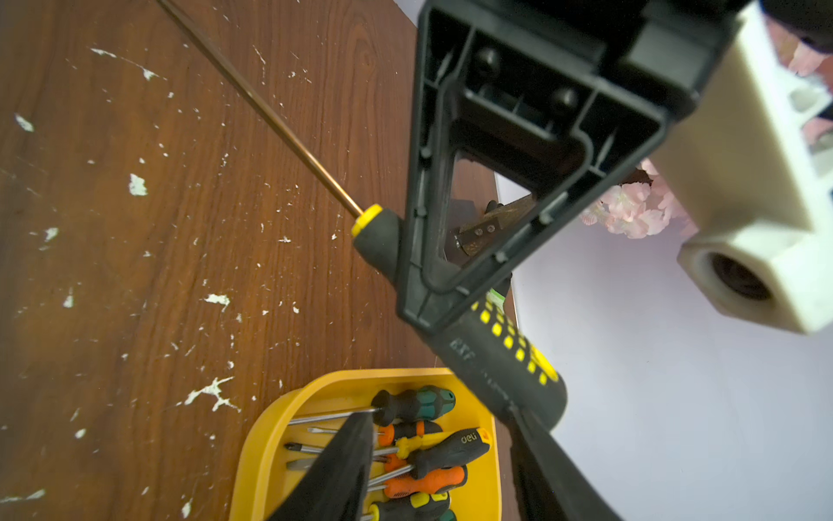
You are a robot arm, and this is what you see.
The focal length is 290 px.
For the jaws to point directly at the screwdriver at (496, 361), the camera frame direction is up.
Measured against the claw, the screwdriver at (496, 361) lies right.
